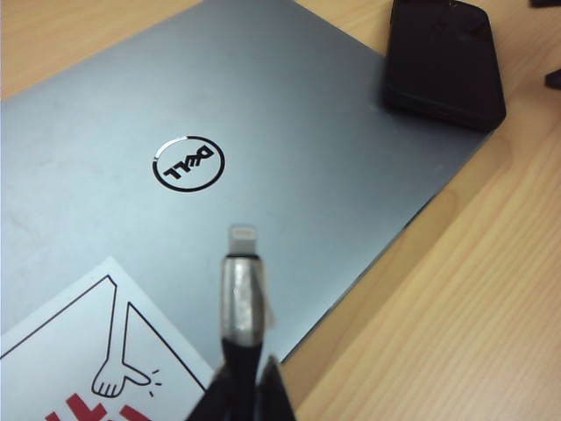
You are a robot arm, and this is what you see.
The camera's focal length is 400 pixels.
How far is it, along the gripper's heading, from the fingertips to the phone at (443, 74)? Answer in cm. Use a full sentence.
Counting only the direction the gripper points, the phone at (443, 74) is ahead of the jaw tips by 21.2 cm.
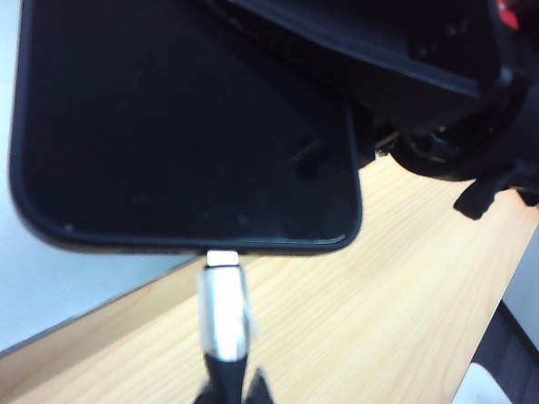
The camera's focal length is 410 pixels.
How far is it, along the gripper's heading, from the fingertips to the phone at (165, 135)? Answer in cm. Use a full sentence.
Counting only the direction the gripper points, the phone at (165, 135) is ahead of the jaw tips by 1.9 cm.
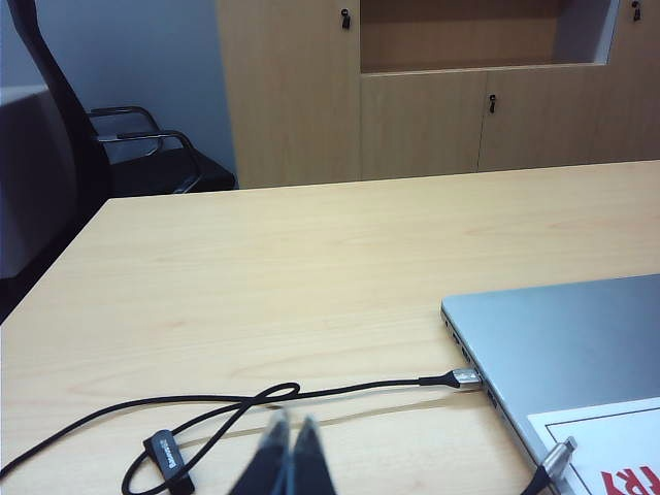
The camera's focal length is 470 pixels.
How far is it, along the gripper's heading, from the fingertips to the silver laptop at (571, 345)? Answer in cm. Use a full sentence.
Counting only the direction the gripper points, the silver laptop at (571, 345) is ahead of the jaw tips by 19.3 cm.
